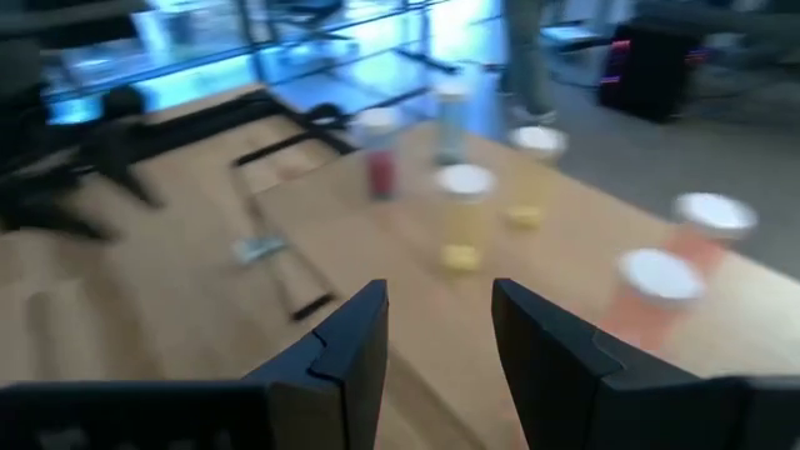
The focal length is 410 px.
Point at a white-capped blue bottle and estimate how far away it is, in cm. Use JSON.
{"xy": [451, 89], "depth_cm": 29.3}
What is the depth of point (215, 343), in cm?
38.2
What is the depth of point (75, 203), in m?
0.560
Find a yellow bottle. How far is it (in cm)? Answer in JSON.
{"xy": [538, 141], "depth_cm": 23.4}
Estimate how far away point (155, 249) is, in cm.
48.3
